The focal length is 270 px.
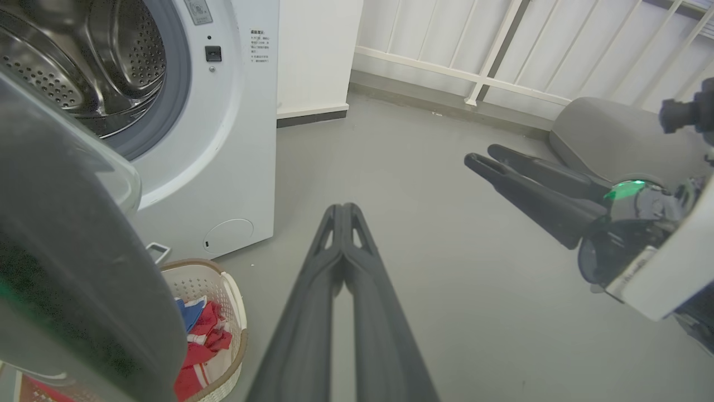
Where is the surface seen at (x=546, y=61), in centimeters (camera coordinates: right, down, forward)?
(114.5, -79.3, 159.1)

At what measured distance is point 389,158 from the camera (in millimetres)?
1193

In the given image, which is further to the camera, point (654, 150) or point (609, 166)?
point (609, 166)

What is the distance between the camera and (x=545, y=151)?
5.120 ft

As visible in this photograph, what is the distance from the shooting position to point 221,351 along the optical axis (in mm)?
467

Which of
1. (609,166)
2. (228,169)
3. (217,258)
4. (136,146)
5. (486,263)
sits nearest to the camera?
(136,146)

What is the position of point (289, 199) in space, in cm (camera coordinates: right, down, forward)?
(-21.1, 1.7, 89.0)

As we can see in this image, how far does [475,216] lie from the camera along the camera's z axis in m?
0.999

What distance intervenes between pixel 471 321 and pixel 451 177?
2.113 ft

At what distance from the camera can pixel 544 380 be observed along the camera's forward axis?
0.598m

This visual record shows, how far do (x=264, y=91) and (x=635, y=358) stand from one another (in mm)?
1099

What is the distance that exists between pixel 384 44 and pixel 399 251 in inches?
57.48

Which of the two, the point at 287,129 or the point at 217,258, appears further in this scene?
the point at 287,129

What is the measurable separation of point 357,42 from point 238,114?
1508 mm

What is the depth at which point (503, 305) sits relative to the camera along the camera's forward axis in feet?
2.406

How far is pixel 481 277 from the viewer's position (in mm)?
790

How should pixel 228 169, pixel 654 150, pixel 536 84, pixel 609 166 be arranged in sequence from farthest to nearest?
pixel 536 84 > pixel 609 166 > pixel 654 150 > pixel 228 169

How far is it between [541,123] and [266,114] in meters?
1.931

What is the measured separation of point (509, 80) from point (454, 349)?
170.7cm

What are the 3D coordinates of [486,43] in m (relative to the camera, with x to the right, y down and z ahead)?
(0.783, -0.897, 1.609)

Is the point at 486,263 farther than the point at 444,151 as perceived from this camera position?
No

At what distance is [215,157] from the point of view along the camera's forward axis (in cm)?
48.0

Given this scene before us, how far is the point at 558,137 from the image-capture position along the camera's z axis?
1.499 metres
